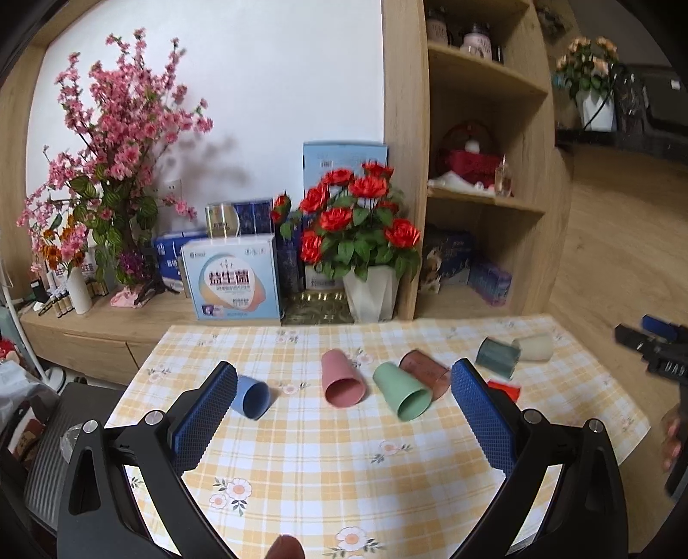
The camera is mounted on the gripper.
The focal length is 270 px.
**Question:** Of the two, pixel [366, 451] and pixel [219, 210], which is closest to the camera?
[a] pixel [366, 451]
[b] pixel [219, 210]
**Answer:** a

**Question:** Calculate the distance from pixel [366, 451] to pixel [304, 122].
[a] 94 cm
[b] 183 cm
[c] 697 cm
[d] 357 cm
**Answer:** a

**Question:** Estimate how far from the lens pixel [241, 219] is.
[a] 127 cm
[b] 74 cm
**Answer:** b

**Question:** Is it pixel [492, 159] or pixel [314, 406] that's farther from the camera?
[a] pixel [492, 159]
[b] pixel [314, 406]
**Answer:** a

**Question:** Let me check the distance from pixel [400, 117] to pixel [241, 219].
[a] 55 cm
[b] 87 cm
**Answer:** a

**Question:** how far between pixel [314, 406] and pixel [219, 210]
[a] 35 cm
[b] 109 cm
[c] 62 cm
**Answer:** c

